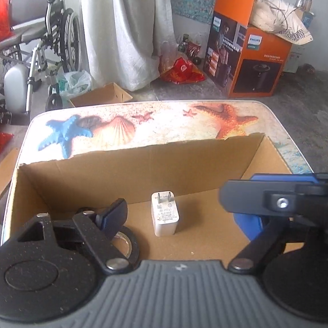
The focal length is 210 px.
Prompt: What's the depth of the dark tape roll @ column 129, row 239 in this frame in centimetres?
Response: About 25.3cm.

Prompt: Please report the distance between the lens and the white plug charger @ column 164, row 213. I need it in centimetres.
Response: About 24.9cm.

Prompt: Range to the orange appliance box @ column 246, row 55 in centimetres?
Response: About 119.2cm.

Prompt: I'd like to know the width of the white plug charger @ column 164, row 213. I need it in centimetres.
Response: About 3.2cm.

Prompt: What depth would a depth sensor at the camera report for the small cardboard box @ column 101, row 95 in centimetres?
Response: About 118.0cm.

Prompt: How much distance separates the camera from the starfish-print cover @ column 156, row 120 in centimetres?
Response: About 43.9cm.

